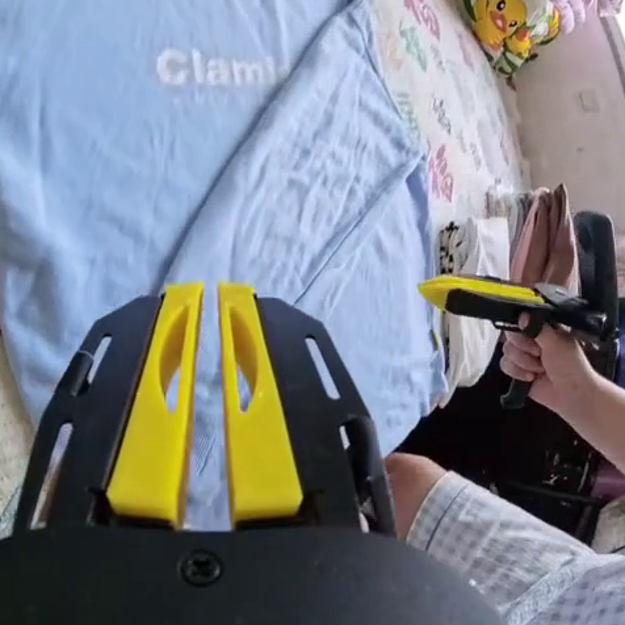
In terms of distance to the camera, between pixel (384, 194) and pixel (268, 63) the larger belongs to pixel (384, 194).
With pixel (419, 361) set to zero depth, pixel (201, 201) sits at -36.7 centimetres.
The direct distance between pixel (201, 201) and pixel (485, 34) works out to 155.9 centimetres.
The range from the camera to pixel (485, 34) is 118.3 centimetres.
